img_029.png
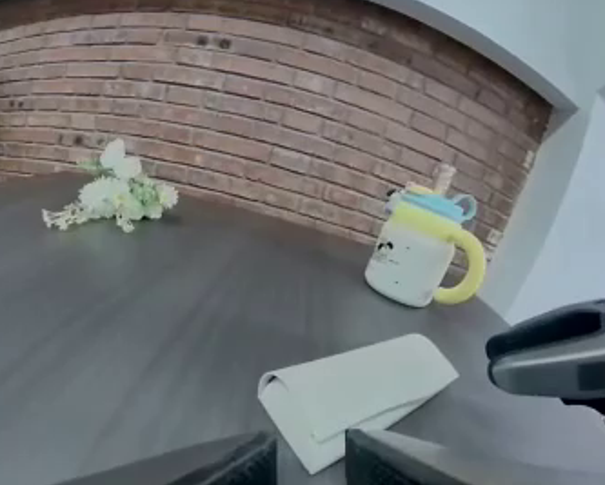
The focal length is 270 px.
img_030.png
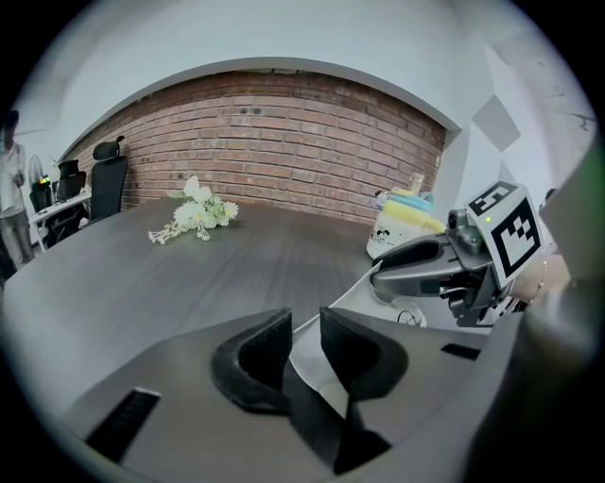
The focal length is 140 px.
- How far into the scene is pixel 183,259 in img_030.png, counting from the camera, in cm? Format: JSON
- {"result_cm": 19.6}
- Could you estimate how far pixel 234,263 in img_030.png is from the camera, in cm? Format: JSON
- {"result_cm": 21.8}
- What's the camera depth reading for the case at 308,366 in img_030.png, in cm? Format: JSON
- {"result_cm": 11.1}
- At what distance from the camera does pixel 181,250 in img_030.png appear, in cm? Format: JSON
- {"result_cm": 21.5}
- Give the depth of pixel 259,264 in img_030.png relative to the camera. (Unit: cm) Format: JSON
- {"result_cm": 23.0}
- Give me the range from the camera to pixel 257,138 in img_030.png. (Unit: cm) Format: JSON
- {"result_cm": 58.5}
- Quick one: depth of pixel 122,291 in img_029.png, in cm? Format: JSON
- {"result_cm": 22.6}
